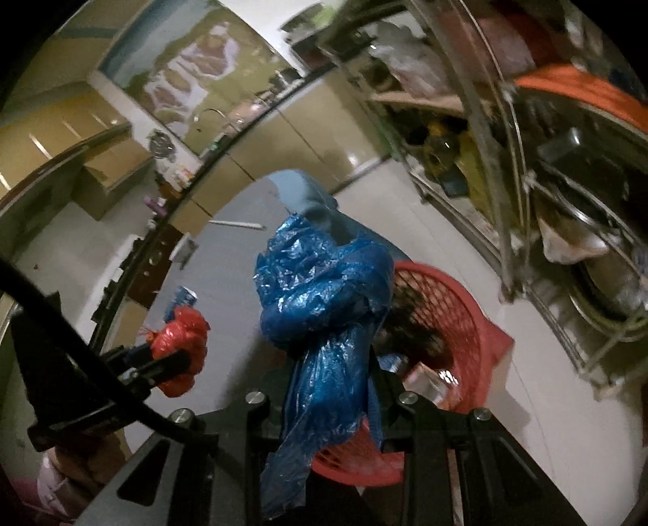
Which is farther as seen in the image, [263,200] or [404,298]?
[263,200]

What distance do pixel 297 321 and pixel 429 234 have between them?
1022mm

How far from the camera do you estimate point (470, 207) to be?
675mm

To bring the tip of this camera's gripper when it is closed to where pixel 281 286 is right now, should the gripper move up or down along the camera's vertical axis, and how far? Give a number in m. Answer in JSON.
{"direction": "up", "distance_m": 0.036}

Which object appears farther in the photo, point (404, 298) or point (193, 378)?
point (404, 298)

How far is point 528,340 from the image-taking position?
0.540m

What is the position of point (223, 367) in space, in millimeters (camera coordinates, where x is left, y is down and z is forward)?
(130, 103, 281)

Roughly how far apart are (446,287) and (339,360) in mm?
176

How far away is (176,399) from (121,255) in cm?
167.0

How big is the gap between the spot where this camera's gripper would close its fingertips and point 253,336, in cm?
17.6

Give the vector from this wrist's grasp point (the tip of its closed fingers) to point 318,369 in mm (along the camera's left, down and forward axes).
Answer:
(5, -3, -33)

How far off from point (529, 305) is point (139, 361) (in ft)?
2.968

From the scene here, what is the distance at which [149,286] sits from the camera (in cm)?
93.5

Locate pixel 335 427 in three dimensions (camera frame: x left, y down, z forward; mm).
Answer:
(-3, 57, 89)

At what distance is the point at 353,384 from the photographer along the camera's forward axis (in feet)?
0.304

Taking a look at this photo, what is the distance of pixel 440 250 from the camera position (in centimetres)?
91.7

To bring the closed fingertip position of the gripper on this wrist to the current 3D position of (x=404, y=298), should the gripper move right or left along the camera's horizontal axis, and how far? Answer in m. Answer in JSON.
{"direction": "right", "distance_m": 0.092}

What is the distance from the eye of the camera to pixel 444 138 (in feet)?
1.858

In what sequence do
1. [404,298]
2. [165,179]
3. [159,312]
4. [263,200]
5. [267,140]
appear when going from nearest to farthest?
[404,298]
[263,200]
[159,312]
[267,140]
[165,179]

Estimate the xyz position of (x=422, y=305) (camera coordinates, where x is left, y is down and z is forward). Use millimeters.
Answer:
(-115, 25, 288)

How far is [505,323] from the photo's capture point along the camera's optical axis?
0.615 meters

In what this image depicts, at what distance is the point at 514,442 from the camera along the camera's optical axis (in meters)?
0.050

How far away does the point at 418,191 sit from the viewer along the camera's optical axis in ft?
3.575

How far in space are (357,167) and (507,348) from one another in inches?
61.73

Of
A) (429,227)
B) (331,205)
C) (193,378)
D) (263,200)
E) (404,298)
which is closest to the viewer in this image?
(193,378)

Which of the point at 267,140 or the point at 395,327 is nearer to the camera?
the point at 395,327

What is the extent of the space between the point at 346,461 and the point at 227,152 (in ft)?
5.511
